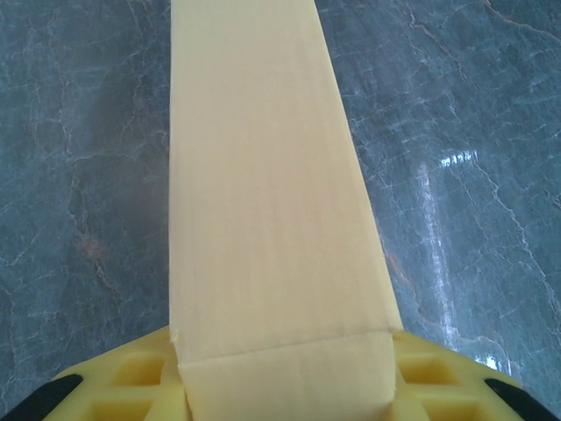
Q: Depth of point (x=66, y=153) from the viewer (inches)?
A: 8.8 in.
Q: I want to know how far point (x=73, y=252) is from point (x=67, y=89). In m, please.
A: 0.118 m.
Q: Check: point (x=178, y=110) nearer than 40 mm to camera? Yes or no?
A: No.
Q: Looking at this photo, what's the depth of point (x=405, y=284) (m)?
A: 0.200 m.
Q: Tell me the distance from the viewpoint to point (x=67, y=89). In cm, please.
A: 23.8 cm.
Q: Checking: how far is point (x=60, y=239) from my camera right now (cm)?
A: 20.4 cm.
